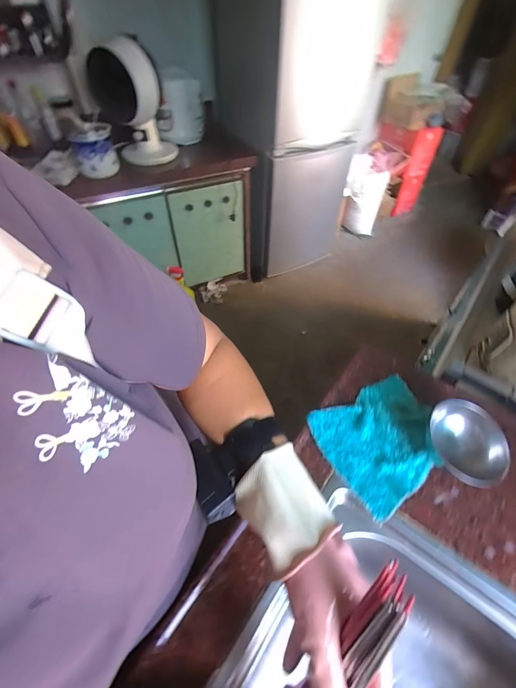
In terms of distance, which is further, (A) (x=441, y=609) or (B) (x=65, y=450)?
(A) (x=441, y=609)

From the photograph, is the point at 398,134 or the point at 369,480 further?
the point at 398,134

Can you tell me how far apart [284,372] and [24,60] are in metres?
1.756

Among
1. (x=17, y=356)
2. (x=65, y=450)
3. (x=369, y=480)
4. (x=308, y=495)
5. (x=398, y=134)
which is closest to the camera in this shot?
(x=17, y=356)

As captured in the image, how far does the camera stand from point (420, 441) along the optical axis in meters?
0.472

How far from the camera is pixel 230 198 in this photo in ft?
4.824

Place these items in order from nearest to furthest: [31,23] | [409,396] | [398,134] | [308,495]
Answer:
[308,495] → [409,396] → [31,23] → [398,134]

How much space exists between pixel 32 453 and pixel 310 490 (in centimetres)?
21.4

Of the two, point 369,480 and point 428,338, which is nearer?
point 369,480

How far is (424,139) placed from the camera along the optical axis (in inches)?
74.74

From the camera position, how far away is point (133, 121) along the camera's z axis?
131.8 cm

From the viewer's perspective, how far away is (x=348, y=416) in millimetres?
500

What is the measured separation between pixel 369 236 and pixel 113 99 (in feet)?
5.509

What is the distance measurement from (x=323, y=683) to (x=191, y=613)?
0.695 ft

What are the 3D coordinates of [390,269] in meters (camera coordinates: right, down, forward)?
(0.887, -0.497, 2.037)

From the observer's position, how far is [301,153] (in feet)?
4.643

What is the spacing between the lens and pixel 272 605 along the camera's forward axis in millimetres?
355

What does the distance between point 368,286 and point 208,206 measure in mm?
1108

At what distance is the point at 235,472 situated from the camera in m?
0.278

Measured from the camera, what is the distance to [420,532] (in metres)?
0.400

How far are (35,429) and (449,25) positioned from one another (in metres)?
2.524

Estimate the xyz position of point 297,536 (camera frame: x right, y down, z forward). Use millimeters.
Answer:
(30, 147, 233)

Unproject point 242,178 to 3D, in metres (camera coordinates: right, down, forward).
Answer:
(-0.072, -0.787, 1.453)
